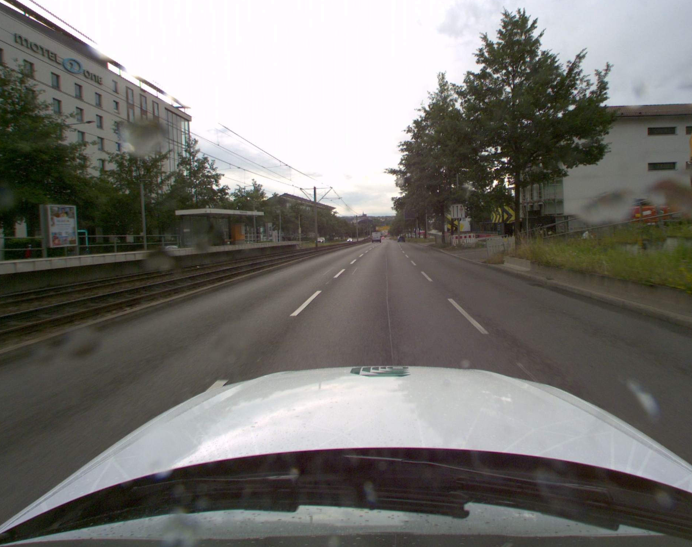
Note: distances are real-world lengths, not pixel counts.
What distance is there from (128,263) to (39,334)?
45.8 feet

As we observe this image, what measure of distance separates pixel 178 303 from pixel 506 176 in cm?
1756

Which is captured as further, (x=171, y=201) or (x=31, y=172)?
(x=171, y=201)

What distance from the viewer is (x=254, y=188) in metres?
68.1

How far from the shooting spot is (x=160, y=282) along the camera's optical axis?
589 inches

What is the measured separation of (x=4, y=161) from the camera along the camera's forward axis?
24.7 metres

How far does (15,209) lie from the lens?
2406cm

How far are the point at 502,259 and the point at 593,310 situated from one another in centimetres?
945

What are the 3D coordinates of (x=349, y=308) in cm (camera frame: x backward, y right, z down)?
(-726, 10, 68)

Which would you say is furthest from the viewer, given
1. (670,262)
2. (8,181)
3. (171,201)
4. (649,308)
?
(171,201)

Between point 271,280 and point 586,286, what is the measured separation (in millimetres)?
9187

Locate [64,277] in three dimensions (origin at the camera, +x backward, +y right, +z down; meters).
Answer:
(-15.50, -11.29, 0.08)

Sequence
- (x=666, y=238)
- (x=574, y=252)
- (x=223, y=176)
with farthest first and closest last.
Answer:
(x=223, y=176), (x=574, y=252), (x=666, y=238)

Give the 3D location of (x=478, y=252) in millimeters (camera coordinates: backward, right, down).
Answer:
(-24025, 9278, -1459)

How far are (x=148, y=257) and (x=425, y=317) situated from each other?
1720 centimetres

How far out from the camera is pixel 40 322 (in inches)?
332

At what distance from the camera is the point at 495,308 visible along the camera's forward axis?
6966 mm

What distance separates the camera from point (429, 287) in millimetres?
9846

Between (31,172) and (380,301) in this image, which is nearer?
(380,301)

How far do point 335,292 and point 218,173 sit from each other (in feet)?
150

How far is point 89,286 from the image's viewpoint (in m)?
14.8

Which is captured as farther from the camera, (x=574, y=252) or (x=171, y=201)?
(x=171, y=201)

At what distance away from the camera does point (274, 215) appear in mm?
78595
